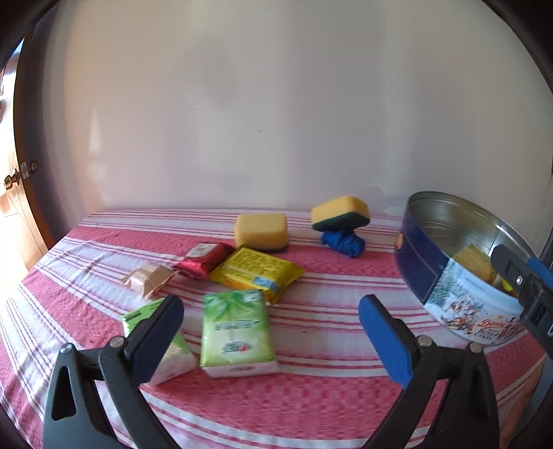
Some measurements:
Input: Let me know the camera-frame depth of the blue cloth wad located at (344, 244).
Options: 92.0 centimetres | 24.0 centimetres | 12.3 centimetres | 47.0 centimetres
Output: 24.0 centimetres
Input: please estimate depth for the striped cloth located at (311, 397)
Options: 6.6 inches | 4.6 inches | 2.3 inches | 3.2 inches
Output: 4.6 inches
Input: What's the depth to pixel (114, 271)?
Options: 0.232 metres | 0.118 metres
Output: 0.232 metres
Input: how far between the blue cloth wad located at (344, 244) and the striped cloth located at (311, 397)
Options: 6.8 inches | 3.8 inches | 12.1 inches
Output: 6.8 inches
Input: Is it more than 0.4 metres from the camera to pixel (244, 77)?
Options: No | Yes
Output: No
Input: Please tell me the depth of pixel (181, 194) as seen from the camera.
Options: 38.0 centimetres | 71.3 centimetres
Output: 38.0 centimetres
